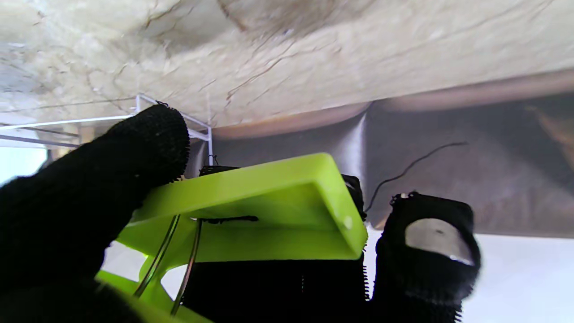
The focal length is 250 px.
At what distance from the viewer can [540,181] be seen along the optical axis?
0.31 m

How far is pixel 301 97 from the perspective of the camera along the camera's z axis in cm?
38.3

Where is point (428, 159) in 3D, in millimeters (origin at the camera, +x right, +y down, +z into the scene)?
(223, -16, 369)

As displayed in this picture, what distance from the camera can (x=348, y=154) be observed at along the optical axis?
1.404 feet

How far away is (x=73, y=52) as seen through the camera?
8.49 inches

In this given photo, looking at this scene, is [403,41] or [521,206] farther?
[521,206]

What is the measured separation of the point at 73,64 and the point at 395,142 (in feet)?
1.39

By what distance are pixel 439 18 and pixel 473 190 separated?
25.0 centimetres

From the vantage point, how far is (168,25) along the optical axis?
181mm

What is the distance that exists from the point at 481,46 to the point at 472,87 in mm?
132

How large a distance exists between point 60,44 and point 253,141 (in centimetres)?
35.4

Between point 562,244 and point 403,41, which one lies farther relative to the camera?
point 562,244

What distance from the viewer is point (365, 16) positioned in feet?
0.62

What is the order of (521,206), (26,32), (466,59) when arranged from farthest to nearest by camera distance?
(521,206) → (466,59) → (26,32)

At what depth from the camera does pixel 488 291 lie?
0.32m

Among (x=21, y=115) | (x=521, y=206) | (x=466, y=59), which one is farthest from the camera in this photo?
(x=21, y=115)

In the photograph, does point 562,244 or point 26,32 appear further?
point 562,244

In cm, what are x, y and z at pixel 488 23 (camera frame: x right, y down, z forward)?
(17.6, -12.4, 20.3)

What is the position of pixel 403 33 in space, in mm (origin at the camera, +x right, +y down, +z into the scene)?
(108, -120, 215)

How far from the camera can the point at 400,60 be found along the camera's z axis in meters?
0.27

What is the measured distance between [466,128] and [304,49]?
0.28 meters

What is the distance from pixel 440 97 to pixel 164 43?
0.38m

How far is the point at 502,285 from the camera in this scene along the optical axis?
0.31 meters
